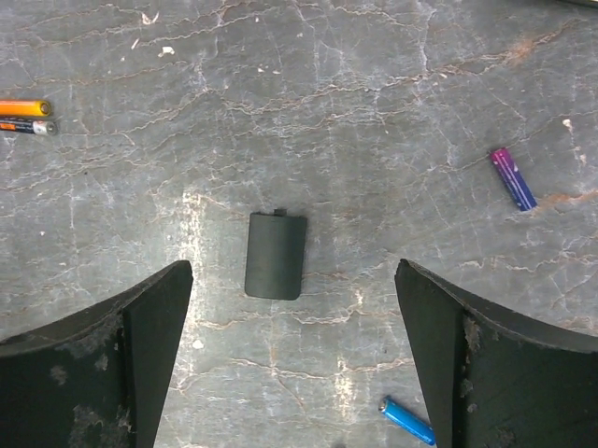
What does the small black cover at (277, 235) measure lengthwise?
5.9 cm
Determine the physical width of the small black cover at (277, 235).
3.7 cm
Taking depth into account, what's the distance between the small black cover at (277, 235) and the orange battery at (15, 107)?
19.6 cm
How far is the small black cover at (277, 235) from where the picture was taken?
24.3 cm
